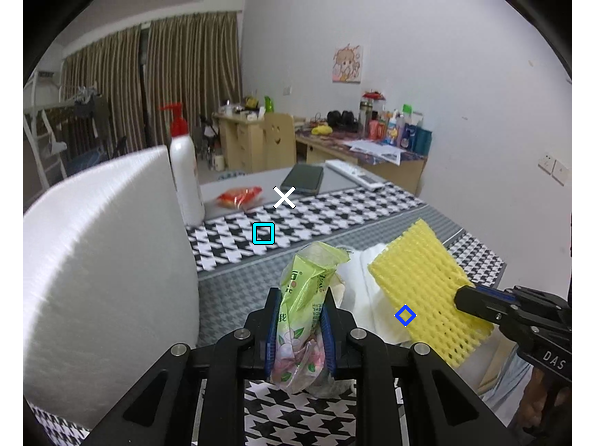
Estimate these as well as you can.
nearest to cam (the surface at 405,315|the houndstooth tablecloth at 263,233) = The surface at 405,315
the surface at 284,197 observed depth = 408 millimeters
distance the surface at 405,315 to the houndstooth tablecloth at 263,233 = 240 millimeters
